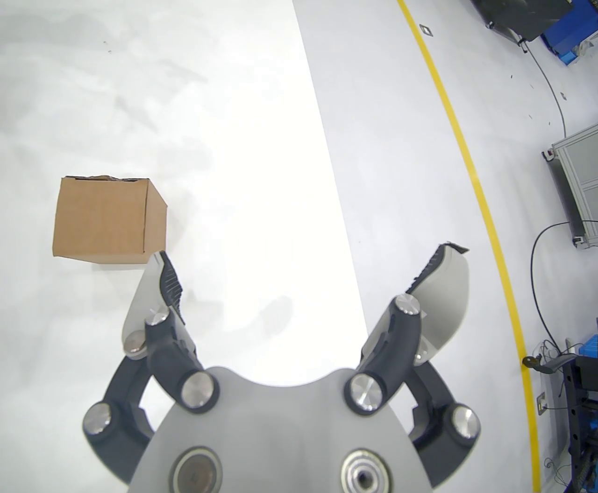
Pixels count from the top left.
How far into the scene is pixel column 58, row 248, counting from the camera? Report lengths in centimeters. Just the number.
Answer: 20.2
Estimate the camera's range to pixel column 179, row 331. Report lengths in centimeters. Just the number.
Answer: 7.9
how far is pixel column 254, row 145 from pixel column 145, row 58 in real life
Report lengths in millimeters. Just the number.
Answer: 222
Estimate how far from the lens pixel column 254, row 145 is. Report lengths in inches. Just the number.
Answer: 14.1
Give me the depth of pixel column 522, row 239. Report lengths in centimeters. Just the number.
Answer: 156.0
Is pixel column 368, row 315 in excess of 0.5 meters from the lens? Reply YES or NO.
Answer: YES.
